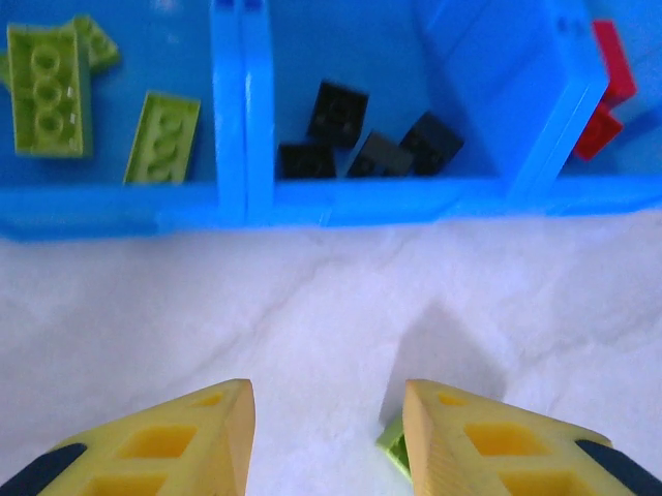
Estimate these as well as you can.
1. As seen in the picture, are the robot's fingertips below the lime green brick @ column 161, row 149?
Yes.
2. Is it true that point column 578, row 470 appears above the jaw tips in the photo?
No.
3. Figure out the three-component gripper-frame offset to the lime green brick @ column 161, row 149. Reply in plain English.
9.5 centimeters left, 2.2 centimeters up and 16.8 centimeters forward from the fingertips.
